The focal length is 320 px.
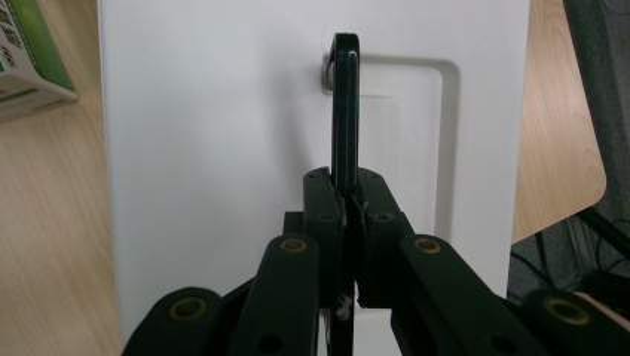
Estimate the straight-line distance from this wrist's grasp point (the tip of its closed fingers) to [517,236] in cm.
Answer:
30.3

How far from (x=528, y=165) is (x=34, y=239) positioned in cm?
44.3

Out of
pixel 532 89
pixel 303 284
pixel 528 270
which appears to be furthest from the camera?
pixel 528 270

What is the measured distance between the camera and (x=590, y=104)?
113.3cm

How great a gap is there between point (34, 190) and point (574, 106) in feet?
1.643

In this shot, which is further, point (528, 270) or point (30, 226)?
point (528, 270)

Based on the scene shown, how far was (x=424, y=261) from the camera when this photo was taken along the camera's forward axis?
68mm

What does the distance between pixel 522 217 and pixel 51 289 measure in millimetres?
427

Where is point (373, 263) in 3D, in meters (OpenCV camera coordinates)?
(0.014, 0.021, 0.078)

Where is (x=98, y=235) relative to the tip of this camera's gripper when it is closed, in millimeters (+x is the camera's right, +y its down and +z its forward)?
(-175, 38, 135)

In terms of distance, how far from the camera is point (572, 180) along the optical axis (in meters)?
0.345

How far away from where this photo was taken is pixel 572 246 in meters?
1.140

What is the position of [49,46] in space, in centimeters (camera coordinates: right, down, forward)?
(-18.6, -9.2, 22.5)

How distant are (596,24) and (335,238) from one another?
5.011 ft

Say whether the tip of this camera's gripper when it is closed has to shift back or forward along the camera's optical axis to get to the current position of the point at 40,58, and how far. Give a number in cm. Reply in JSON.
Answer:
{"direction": "forward", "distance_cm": 9.4}

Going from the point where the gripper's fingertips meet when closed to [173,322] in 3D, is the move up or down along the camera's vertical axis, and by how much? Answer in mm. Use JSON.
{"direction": "down", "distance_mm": 18}

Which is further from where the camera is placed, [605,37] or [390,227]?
[605,37]

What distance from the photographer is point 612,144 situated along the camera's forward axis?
1.165 metres

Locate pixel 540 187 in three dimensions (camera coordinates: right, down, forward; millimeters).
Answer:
(237, 10, 336)

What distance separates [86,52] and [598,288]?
1515 mm

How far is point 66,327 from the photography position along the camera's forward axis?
245 mm

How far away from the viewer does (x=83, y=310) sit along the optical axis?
0.247 m

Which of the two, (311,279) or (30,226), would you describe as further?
(30,226)

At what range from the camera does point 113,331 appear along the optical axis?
253 mm

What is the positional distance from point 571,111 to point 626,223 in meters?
1.268

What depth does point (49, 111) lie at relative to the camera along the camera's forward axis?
0.237 meters

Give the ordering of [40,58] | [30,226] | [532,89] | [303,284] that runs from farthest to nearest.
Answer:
[532,89] → [30,226] → [40,58] → [303,284]
